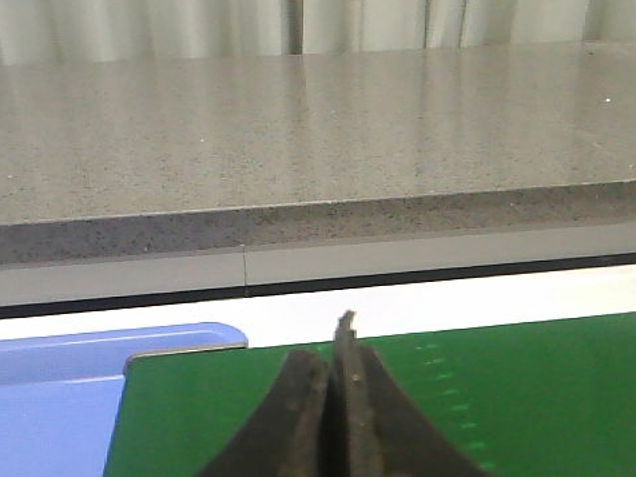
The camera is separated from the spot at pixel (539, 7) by 120.1 centimeters.
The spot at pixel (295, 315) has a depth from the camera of 59.4 centimeters.
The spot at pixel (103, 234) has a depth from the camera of 57.4 centimeters.
